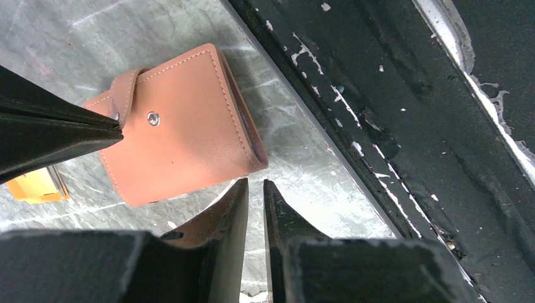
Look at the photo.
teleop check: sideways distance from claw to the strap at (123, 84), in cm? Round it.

Looks like 8 cm to the left.

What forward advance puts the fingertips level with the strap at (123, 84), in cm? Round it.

Roughly 5 cm.

